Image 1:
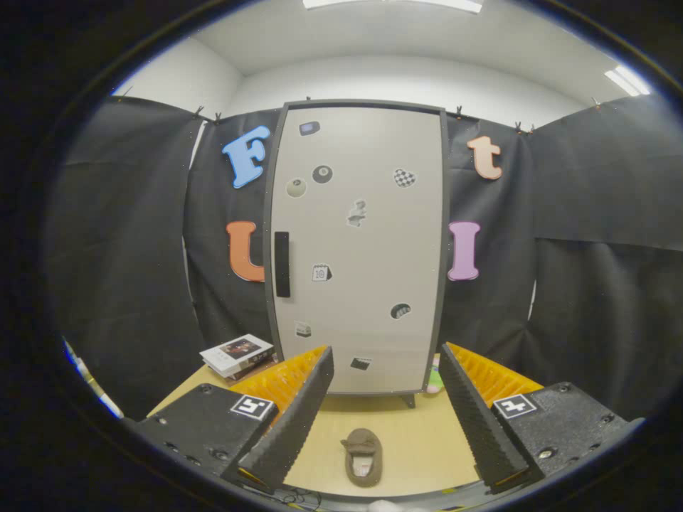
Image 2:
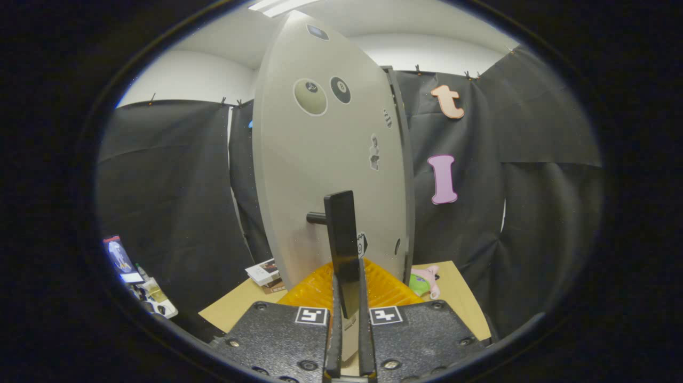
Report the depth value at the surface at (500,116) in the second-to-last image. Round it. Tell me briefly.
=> 92cm from the camera.
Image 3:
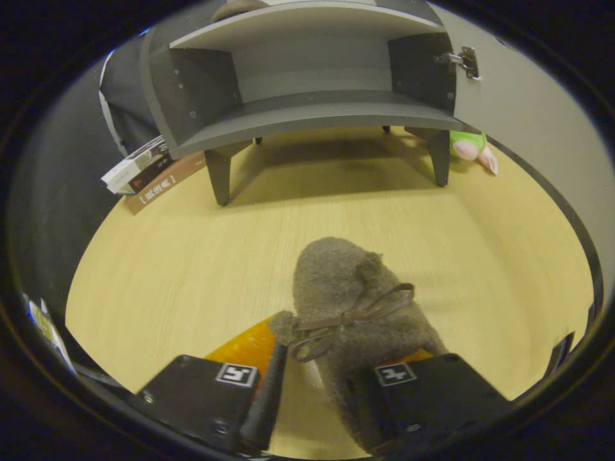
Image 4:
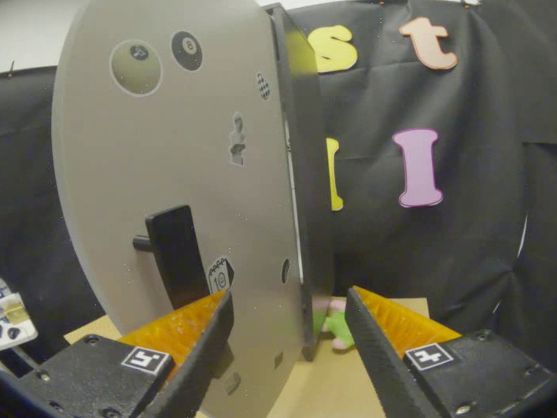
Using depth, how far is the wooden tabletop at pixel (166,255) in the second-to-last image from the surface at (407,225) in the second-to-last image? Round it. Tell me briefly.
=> Just about 33cm.
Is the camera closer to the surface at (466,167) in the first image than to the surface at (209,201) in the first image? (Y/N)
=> Y
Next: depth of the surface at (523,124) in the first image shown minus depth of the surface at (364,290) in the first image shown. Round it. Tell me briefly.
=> Just about 38cm.
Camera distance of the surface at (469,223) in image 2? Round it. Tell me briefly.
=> Depth: 74cm.
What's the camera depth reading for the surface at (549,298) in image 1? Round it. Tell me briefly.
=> I'd estimate 81cm.
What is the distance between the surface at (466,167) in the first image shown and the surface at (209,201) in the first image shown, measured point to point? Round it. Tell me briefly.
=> I'd say 145cm.
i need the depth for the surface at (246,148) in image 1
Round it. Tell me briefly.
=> Its depth is about 113cm.
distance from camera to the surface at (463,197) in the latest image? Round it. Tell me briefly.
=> Its depth is about 73cm.
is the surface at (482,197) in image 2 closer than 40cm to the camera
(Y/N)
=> N
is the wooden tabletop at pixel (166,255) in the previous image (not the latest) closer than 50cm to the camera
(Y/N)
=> Y
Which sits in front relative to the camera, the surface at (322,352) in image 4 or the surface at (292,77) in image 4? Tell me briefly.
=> The surface at (292,77) in image 4 is in front.
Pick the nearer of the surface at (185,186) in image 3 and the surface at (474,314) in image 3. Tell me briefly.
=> It's the surface at (474,314) in image 3.
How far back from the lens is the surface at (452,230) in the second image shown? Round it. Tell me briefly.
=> 76cm, roughly.
